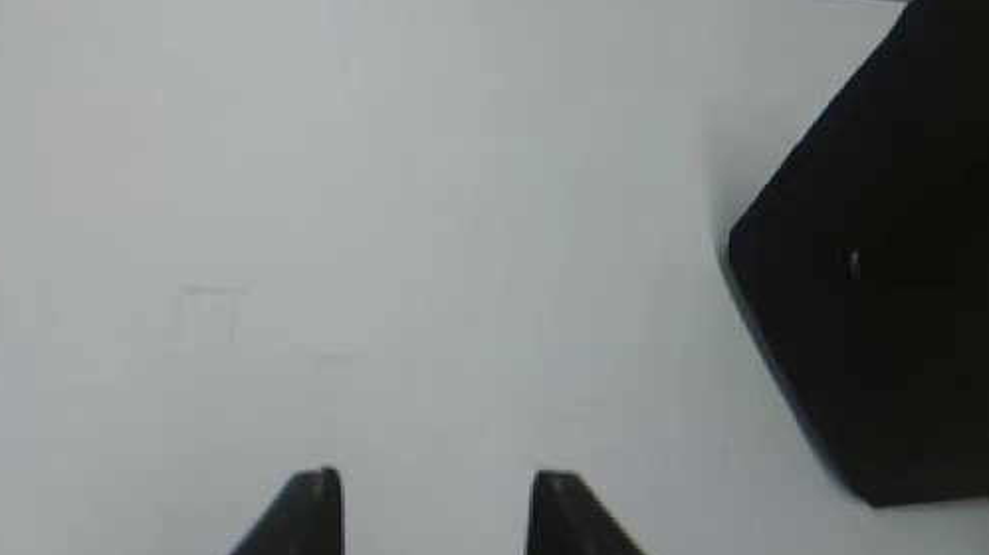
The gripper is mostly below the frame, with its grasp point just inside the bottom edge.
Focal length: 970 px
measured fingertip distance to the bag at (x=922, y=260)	29.5 centimetres
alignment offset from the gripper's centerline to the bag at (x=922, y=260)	right by 17.6 centimetres and down by 4.3 centimetres
